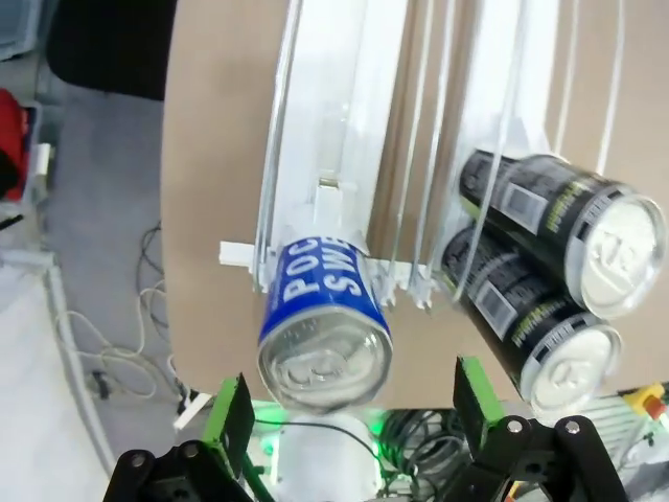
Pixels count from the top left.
What's the z-distance of point 483,313 from the camera? (in metres)
0.195 metres.
Quick one: depth of point 166,372? (in metres)
1.373 metres.
How big is the depth gap between point 214,312 and point 555,391? (in metres)
0.134 metres.
Estimate how far point 214,312 lies from point 47,482 in the physical scene. (in metres)
1.620 metres.
If you stretched a string from point 555,391 straight to point 394,471, how long would it be? (in metres)
0.437 metres.
